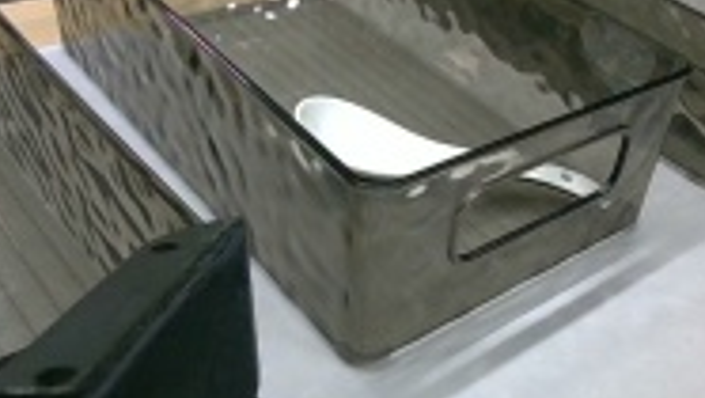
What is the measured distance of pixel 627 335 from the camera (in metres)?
0.290

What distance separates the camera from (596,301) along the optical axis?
303 millimetres

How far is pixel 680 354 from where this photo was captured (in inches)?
11.12

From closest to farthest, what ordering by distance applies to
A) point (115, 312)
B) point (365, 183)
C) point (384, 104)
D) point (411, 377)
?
point (115, 312) < point (365, 183) < point (411, 377) < point (384, 104)

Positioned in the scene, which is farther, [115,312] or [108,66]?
[108,66]

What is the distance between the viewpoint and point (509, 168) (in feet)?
0.838

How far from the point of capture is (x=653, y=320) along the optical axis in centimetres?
29.6

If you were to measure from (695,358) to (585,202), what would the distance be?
69 millimetres

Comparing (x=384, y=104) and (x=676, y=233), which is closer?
(x=676, y=233)

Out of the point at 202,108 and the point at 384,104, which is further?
the point at 384,104

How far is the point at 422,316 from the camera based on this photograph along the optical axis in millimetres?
276

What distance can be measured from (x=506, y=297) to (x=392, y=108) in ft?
0.441

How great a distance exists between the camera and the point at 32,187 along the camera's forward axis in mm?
339

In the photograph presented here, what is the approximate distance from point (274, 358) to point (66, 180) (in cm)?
9.3

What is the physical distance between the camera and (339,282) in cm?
25.9

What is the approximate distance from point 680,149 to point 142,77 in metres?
0.238

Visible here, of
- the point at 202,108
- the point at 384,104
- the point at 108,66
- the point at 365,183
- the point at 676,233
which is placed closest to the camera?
the point at 365,183

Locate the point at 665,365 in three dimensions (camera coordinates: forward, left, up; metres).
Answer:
(0.278, -0.111, -0.059)

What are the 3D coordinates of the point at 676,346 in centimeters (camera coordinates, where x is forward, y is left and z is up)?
(28.6, -11.9, -5.4)

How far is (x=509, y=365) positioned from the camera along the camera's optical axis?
0.278 m

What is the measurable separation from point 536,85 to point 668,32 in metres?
0.064

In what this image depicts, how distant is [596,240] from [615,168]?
3.9 cm

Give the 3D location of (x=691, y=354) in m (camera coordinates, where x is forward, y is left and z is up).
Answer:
(0.282, -0.123, -0.057)
